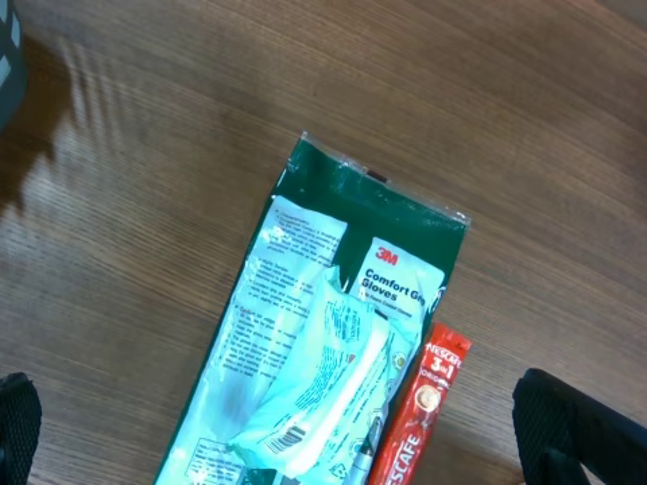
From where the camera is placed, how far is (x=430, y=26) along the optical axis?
36.0 centimetres

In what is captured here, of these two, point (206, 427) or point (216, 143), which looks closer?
point (206, 427)

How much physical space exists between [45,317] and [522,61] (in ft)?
1.346

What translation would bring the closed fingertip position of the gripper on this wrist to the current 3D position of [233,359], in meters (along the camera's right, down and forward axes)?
(-0.046, 0.038, 0.170)

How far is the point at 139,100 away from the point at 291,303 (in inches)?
6.74

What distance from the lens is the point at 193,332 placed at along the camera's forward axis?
27.5cm

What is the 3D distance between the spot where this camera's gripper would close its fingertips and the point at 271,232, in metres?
0.197

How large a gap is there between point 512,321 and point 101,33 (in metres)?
0.361

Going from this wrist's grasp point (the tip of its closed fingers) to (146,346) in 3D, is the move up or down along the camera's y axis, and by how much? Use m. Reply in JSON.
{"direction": "down", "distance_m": 0.032}

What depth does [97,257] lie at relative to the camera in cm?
26.5

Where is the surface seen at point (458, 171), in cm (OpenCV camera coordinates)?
(10.4, -5.5, 34.8)

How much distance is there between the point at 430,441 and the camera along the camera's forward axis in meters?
0.310

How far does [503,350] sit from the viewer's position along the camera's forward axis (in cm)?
33.6

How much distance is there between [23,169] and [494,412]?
362 millimetres

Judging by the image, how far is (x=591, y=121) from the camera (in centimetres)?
39.1

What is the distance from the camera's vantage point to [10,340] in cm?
24.4

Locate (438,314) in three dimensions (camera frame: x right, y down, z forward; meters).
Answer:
(0.083, 0.052, 0.326)

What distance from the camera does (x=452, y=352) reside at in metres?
0.314

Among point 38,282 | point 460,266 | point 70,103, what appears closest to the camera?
point 38,282

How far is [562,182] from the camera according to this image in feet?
1.227

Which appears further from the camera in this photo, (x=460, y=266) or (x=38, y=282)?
(x=460, y=266)

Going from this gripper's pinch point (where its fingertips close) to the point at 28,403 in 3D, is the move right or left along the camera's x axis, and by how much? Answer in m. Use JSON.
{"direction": "left", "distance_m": 0.047}

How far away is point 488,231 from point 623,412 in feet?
0.584

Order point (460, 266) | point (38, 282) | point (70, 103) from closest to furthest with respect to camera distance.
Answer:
point (38, 282)
point (70, 103)
point (460, 266)

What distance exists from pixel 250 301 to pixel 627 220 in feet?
1.070

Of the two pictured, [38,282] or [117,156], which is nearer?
[38,282]

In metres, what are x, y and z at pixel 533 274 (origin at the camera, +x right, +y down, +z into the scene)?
(0.162, 0.025, 0.353)
